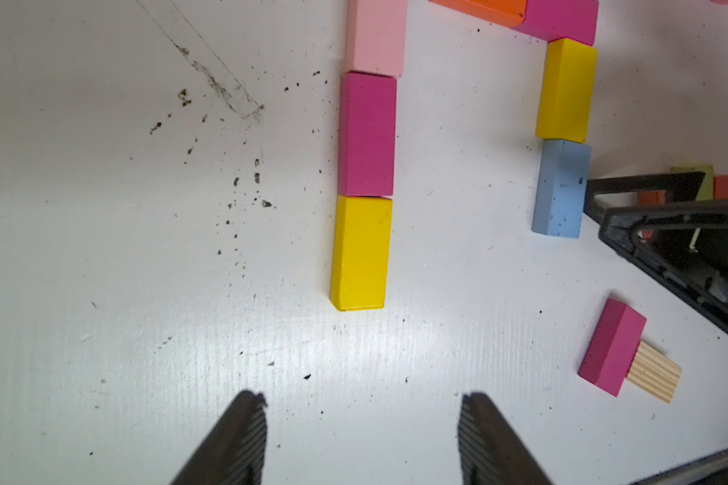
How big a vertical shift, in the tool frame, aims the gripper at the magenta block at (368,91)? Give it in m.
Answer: 0.033 up
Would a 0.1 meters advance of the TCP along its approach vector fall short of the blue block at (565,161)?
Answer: Yes
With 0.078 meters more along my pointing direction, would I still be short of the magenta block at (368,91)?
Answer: Yes
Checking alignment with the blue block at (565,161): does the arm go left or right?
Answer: right
